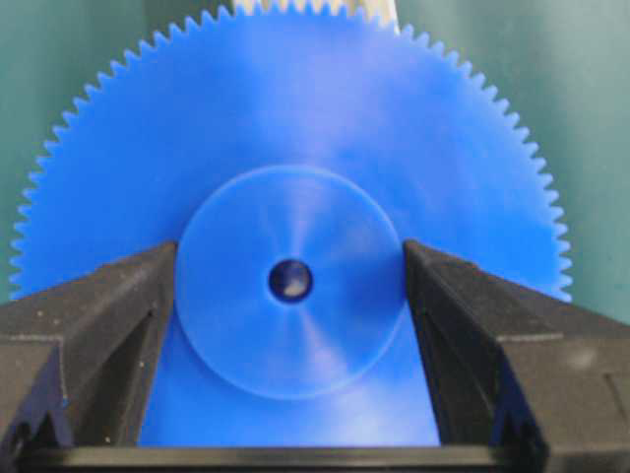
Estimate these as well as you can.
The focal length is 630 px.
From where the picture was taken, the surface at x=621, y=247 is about 22.9 cm away.
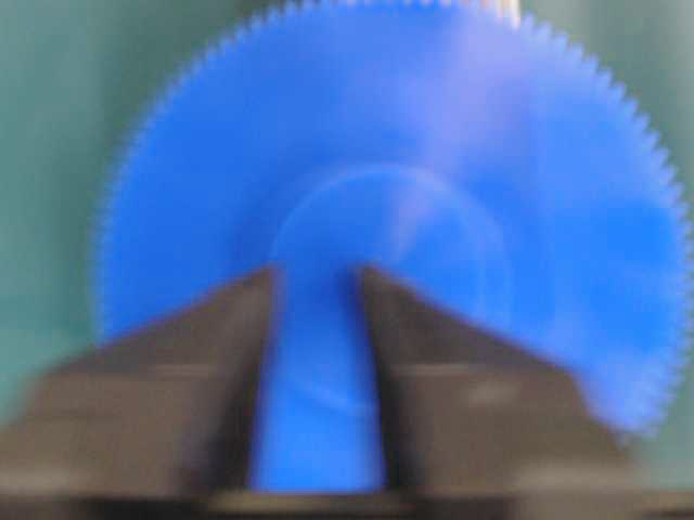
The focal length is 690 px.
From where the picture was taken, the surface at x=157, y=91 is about 25.9 cm away.
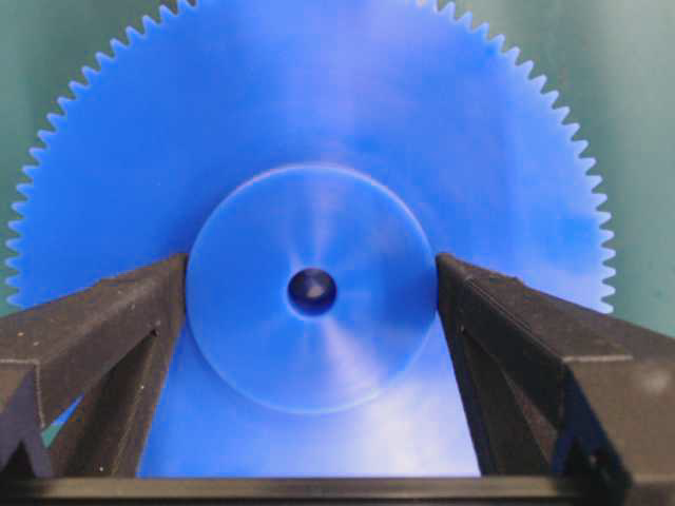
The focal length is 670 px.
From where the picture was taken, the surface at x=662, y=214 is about 23.3 cm away.
